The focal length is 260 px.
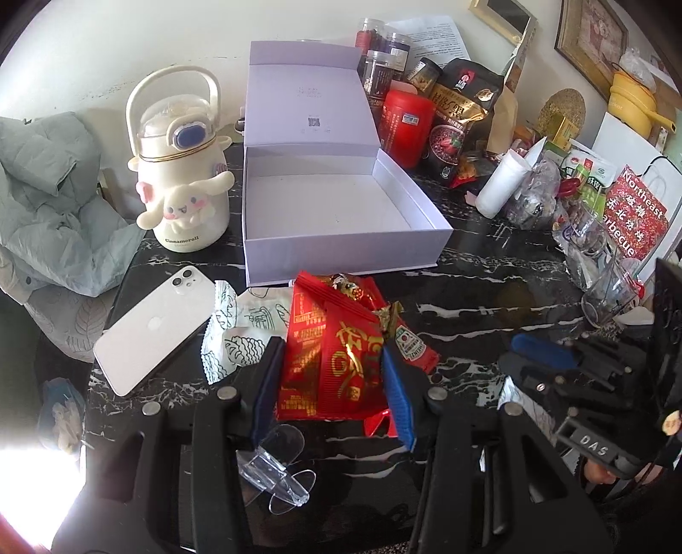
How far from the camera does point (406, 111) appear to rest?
39.7 centimetres

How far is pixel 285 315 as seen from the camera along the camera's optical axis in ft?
0.622

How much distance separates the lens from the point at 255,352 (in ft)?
0.565

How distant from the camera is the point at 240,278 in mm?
258

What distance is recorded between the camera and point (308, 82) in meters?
0.394

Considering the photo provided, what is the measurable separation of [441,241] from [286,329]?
20.0 centimetres

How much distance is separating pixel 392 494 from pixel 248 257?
232mm

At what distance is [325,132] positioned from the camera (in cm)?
38.0

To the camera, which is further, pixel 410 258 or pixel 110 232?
pixel 110 232

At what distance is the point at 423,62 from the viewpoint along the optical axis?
1.390ft

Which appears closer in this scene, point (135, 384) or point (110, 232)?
point (135, 384)

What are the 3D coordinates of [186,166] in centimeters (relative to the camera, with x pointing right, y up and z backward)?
(-12.9, 9.4, -19.1)

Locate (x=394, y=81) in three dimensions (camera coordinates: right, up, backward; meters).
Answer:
(0.132, 0.415, -0.443)

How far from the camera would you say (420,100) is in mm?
391

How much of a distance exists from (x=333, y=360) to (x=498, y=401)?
0.210 metres

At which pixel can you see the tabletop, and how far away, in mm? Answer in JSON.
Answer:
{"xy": [490, 298], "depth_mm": 289}

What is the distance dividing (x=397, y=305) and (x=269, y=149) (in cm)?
30.1

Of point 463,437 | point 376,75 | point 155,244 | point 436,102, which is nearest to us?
point 463,437
